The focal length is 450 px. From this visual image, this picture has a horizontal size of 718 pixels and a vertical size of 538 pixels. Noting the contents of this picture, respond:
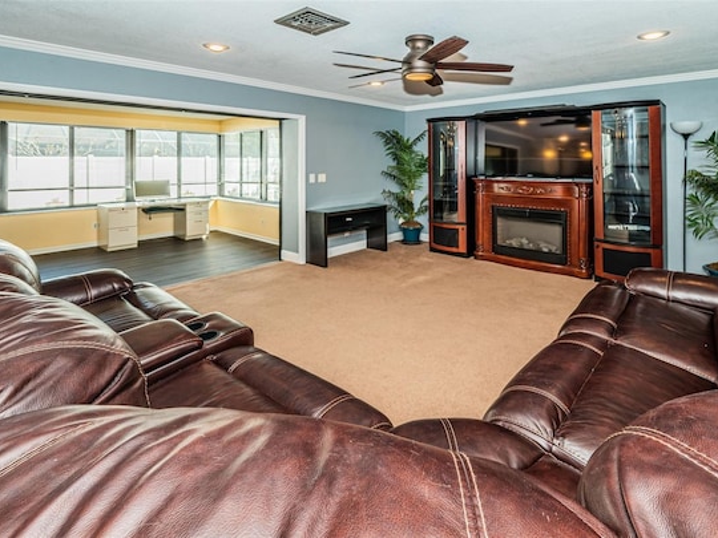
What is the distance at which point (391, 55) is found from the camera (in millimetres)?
4166

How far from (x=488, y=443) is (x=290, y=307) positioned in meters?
3.36

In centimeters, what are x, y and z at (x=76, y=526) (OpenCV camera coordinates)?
(-26, 24, 43)

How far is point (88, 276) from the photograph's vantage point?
3.05m

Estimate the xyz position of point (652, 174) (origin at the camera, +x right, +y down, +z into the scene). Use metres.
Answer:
(3.25, -1.05, 4.82)

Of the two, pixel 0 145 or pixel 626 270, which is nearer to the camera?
pixel 626 270

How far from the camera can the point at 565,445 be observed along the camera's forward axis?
53.4 inches

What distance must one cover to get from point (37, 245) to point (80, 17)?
17.8 feet

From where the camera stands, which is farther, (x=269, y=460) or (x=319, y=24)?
(x=319, y=24)

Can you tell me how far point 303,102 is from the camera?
20.3 ft

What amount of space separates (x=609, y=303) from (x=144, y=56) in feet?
14.8

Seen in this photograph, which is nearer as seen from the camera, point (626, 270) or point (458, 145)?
point (626, 270)

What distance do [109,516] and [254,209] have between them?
863 centimetres

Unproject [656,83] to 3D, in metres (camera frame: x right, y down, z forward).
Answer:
(3.49, -2.18, 5.11)

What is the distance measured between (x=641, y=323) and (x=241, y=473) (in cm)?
235

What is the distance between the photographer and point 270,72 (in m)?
5.05

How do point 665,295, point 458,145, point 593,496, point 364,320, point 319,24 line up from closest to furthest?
point 593,496
point 665,295
point 319,24
point 364,320
point 458,145

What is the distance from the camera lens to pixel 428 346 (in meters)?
3.49

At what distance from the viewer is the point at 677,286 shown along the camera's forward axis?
8.56 feet

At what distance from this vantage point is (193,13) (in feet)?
10.4

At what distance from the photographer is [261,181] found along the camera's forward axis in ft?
29.0

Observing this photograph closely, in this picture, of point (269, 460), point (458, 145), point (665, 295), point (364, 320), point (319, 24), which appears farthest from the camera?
point (458, 145)

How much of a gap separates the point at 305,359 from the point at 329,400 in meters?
1.79
